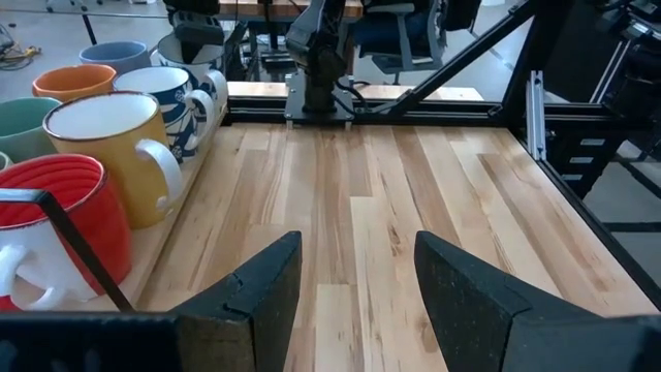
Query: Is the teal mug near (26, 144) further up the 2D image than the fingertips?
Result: yes
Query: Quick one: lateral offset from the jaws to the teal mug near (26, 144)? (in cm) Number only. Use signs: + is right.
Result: -30
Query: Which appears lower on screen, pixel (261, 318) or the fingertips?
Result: pixel (261, 318)
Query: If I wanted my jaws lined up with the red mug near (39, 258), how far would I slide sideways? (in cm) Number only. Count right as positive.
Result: -21
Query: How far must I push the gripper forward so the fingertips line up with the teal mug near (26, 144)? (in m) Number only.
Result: 0.21
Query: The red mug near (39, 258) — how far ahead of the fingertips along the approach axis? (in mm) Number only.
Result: 101
